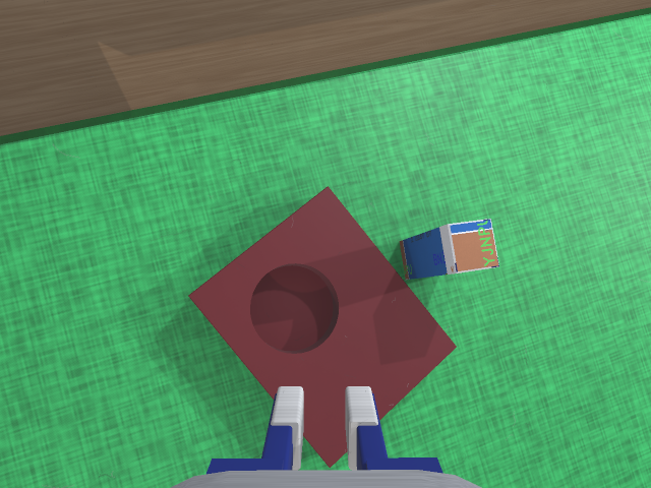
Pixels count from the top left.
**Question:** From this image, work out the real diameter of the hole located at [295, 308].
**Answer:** 0.05 meters

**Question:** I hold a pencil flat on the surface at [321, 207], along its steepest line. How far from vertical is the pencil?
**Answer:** 90°

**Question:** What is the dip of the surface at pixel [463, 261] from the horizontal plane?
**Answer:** 0°

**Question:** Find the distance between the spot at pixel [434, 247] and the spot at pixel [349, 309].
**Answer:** 0.06 meters

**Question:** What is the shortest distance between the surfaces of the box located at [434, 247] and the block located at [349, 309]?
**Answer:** 0.01 meters

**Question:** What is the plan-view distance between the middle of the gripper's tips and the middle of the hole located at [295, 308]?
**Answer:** 0.03 meters

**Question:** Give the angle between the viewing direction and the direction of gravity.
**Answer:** 13°

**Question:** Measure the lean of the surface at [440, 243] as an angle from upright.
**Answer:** 0°

